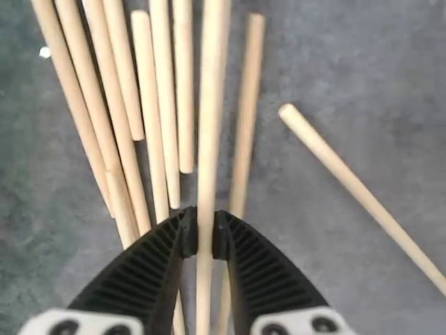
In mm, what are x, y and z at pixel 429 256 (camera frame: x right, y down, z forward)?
(100, 44, 150)

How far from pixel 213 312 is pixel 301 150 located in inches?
3.89

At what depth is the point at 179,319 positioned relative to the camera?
0.164 meters

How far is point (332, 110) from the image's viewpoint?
0.389ft

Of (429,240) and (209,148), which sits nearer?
(209,148)

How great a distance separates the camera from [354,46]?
10.8cm

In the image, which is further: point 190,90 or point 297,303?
point 190,90

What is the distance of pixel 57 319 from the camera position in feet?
0.238

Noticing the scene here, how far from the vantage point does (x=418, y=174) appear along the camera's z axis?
131mm

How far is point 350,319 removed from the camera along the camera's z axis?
0.169 m

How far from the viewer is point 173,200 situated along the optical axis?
131 millimetres

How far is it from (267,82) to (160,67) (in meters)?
0.038

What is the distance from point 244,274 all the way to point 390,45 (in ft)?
0.296

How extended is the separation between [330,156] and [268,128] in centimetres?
2.6

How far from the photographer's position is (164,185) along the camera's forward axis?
0.129 metres

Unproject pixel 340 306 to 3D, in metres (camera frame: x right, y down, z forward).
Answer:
(0.063, 0.074, 0.165)
